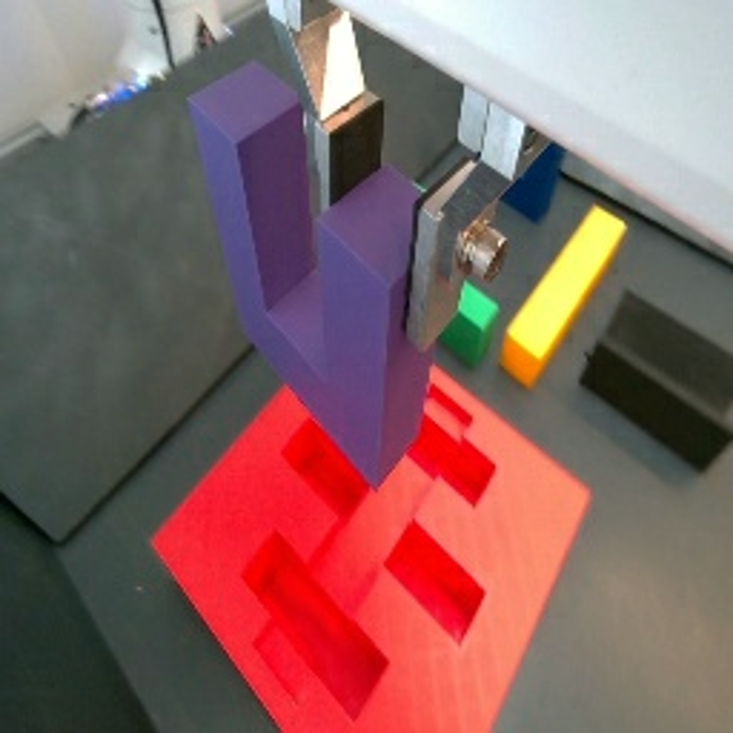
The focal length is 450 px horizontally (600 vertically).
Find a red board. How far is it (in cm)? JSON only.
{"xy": [502, 617], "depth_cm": 29.3}
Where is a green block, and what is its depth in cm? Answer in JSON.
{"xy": [473, 316], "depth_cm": 42.8}
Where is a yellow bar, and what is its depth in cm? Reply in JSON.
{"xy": [565, 293], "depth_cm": 45.1}
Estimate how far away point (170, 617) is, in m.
0.35
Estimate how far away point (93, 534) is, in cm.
37.8
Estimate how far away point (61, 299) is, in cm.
37.1
